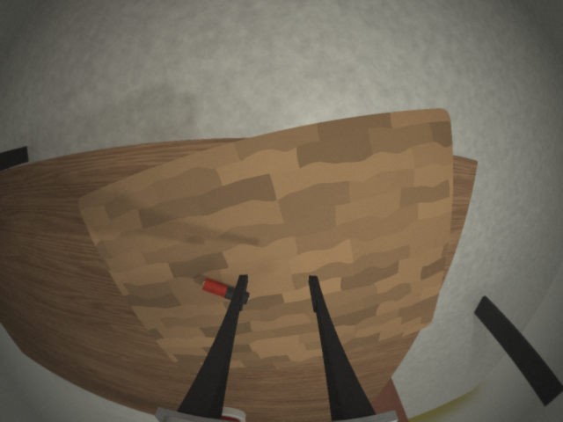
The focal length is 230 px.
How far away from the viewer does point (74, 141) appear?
89.0cm

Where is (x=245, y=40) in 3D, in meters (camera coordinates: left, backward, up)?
(0.154, -0.808, 0.734)

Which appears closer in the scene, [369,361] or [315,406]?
[369,361]

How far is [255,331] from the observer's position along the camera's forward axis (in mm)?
271

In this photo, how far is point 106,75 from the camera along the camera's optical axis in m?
0.79

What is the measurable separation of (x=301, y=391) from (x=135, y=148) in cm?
46.3

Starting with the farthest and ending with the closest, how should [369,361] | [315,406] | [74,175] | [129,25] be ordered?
[129,25] → [315,406] → [369,361] → [74,175]

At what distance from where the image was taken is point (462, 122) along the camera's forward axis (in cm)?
95.3

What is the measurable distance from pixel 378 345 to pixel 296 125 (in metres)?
0.88

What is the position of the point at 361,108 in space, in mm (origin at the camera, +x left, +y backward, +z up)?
(-358, -935, 461)

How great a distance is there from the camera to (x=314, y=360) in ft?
0.99

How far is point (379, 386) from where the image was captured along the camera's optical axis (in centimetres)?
36.4

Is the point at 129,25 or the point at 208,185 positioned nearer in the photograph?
the point at 208,185

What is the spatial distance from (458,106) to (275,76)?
0.99 metres

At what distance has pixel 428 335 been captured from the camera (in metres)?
1.57

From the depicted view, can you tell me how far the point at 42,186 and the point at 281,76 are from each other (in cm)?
93.0

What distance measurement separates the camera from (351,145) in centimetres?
19.4
